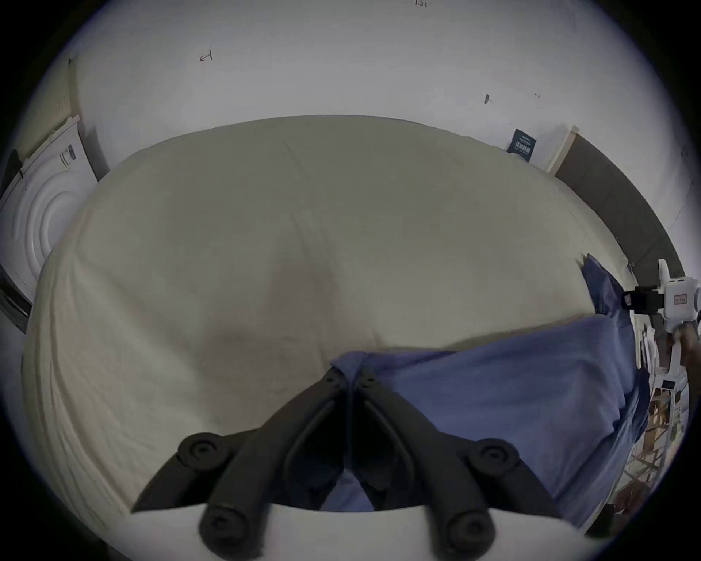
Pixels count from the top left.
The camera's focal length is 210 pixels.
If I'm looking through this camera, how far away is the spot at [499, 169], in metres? 0.388 m
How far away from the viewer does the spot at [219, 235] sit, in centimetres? 17.2 cm
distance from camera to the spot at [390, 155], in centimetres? 30.9 cm
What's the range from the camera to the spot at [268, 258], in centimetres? 16.1 cm
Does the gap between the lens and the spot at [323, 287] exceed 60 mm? Yes
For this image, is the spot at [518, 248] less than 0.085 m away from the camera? No
